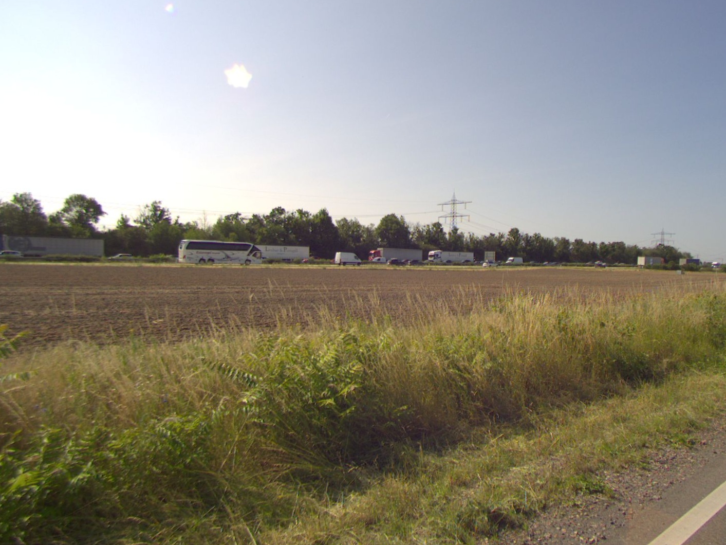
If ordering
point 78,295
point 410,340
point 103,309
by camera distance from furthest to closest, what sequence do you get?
point 78,295 > point 103,309 > point 410,340

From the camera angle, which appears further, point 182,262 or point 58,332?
point 182,262

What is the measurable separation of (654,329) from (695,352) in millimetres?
755

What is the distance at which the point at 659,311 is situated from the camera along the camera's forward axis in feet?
30.7

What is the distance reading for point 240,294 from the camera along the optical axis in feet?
68.5

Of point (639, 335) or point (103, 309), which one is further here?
point (103, 309)

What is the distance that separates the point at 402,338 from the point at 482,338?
1.14 m

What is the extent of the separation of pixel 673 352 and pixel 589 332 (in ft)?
9.29

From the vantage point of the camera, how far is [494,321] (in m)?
7.31

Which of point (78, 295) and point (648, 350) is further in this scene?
point (78, 295)

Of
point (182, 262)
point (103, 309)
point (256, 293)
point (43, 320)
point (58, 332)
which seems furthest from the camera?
point (182, 262)

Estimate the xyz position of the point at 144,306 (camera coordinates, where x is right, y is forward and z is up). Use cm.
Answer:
(-621, 1507, -93)

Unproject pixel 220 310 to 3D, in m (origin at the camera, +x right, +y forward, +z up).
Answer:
(-3.91, 14.45, -1.01)

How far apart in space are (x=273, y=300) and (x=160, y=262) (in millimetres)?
60528

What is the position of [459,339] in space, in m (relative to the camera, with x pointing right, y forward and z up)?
(1.29, 6.76, -0.86)

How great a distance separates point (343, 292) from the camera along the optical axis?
24.2m

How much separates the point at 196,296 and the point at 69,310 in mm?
6170

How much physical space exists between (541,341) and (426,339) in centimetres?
176

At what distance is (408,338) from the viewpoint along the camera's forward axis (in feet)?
22.6

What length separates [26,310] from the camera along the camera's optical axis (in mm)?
13246

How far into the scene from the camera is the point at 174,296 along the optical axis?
751 inches

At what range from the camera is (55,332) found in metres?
9.72

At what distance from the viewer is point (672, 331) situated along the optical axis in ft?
30.4
